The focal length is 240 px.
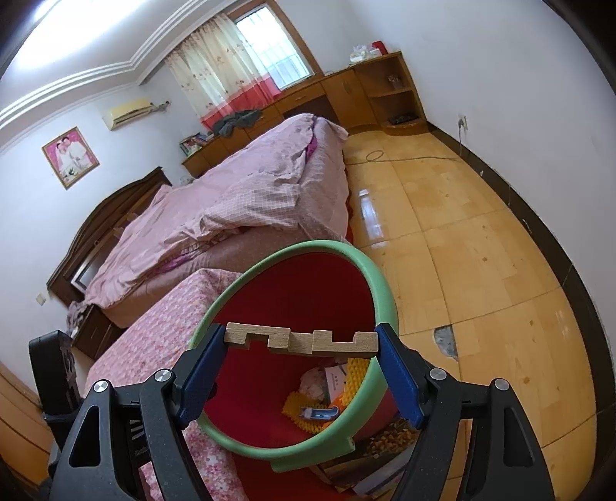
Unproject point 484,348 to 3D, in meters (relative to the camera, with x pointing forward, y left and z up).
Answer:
(0.540, -0.556, -0.260)

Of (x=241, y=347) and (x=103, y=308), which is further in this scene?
(x=103, y=308)

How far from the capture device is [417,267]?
893 millimetres

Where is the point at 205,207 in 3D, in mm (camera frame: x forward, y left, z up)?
(1099, 492, 285)

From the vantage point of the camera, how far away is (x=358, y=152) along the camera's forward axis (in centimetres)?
203.3

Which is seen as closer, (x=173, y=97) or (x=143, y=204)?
(x=143, y=204)

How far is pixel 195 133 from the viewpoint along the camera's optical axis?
305.9 centimetres

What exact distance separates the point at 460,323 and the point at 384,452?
0.545 m

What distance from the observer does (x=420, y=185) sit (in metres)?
1.255

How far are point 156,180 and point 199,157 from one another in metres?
0.801

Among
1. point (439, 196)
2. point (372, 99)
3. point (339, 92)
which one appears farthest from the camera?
point (339, 92)

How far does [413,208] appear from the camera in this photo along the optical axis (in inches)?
45.26

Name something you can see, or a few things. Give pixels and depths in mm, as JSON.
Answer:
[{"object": "notched wooden block", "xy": [300, 341], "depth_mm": 110}, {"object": "yellow floor", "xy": [481, 251], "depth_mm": 771}]

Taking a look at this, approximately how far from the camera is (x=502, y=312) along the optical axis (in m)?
0.574

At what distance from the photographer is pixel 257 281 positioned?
0.324m

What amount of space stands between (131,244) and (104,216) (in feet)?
2.256

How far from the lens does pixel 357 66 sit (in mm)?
1664

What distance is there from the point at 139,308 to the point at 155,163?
2.429 meters
